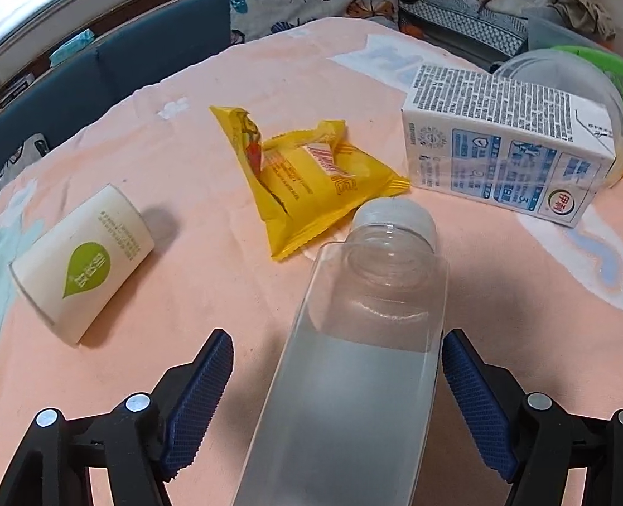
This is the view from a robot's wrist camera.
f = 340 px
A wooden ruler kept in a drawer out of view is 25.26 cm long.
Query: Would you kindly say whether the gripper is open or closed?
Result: The gripper is open.
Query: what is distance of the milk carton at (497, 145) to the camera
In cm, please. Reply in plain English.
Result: About 13.8 centimeters from the camera.
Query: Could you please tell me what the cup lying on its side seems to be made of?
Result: It seems to be made of paper.
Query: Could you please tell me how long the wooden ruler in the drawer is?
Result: 25.26 cm
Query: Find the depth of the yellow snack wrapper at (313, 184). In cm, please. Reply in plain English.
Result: Its depth is about 17.3 centimeters.
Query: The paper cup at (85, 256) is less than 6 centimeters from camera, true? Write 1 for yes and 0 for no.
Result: 0
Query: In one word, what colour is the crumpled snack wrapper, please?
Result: Yellow
